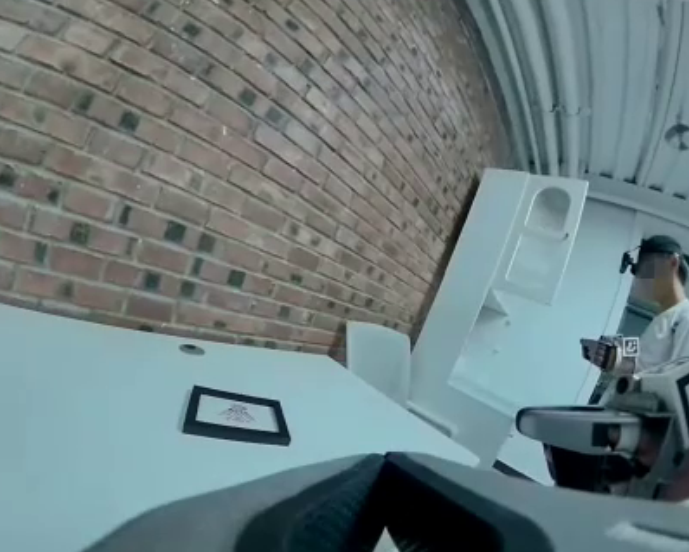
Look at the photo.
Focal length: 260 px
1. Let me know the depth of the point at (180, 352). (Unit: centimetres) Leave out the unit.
51.1
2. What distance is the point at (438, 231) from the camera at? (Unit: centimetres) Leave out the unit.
125.4
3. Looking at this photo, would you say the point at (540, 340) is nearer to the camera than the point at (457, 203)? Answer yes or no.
no
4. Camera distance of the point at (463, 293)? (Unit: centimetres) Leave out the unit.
117.2
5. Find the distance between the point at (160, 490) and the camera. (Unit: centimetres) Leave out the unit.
18.3
